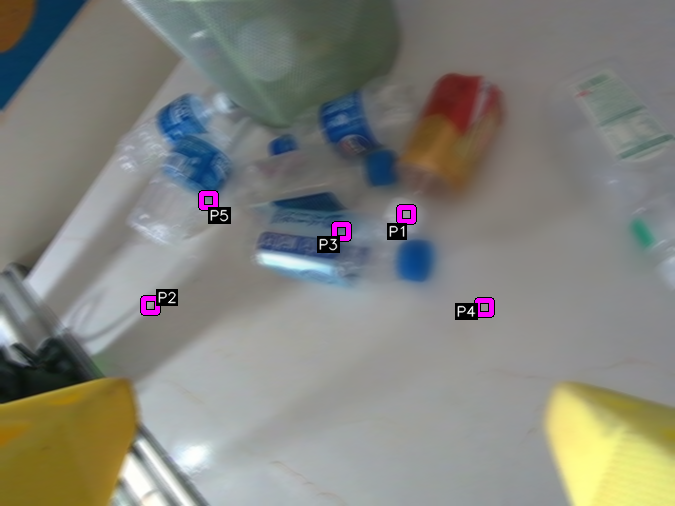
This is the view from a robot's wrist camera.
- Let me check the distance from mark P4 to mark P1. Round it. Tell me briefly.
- approx 9 centimetres
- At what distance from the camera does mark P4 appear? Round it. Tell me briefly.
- 31 centimetres from the camera.
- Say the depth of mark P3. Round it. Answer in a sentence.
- I'd estimate 33 centimetres.
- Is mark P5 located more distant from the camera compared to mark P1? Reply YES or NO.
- YES
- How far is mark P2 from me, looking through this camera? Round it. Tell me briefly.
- Around 47 centimetres.
